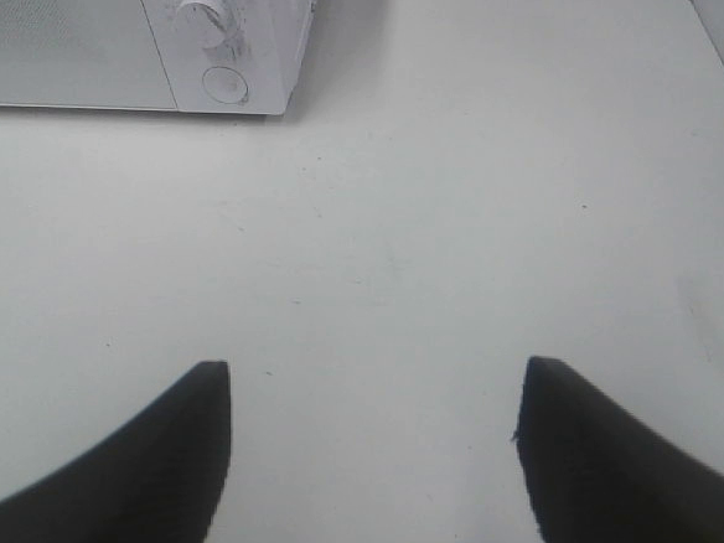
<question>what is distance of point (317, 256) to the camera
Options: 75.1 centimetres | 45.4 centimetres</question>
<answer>45.4 centimetres</answer>
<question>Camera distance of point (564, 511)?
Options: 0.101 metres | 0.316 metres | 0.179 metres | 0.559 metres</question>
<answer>0.101 metres</answer>
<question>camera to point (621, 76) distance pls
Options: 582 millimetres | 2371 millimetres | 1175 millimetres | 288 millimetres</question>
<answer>582 millimetres</answer>
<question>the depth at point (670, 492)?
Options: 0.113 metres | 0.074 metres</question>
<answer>0.074 metres</answer>
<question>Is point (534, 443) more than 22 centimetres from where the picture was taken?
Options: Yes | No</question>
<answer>No</answer>
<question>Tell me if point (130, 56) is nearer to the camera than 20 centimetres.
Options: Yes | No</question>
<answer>No</answer>
